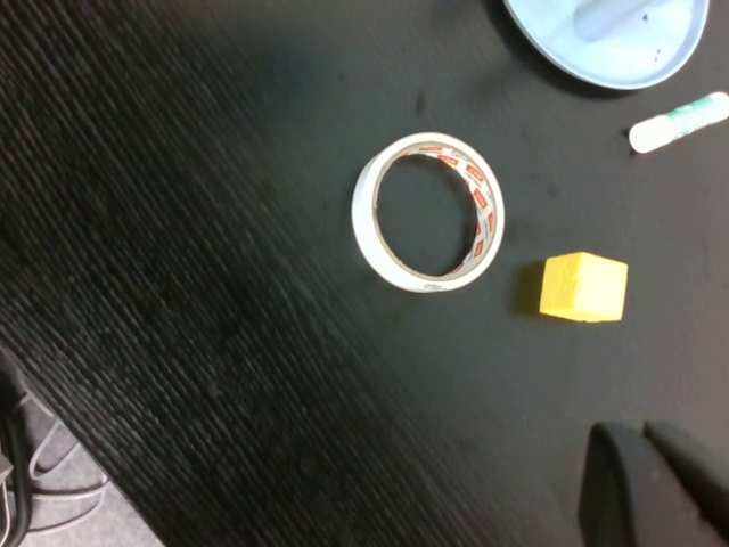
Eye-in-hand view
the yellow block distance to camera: 45 centimetres
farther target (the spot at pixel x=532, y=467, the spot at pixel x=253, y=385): the spot at pixel x=532, y=467
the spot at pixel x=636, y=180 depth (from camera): 53 centimetres
